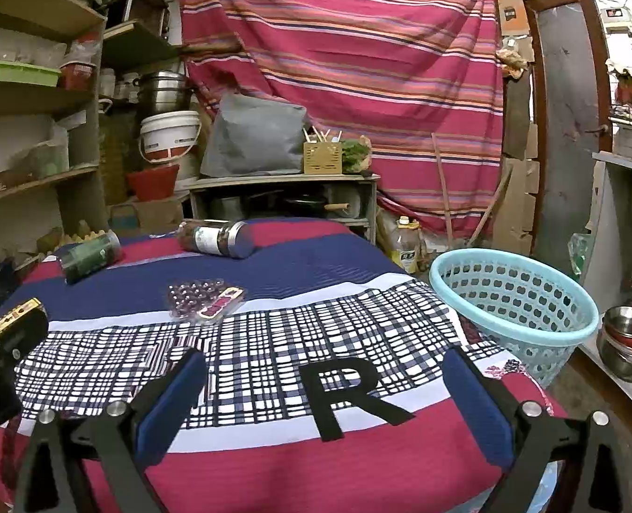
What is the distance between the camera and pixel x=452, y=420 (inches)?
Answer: Pixel x=452, y=420 sits about 6.3 inches away.
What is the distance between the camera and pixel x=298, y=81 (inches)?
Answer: Pixel x=298, y=81 sits about 49.8 inches away.
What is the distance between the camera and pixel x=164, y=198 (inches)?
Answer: Pixel x=164, y=198 sits about 40.5 inches away.
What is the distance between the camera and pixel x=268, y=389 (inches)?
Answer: Pixel x=268, y=389 sits about 7.9 inches away.
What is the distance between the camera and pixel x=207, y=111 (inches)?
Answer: Pixel x=207, y=111 sits about 50.9 inches away.
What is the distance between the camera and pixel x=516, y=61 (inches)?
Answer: Pixel x=516, y=61 sits about 46.3 inches away.
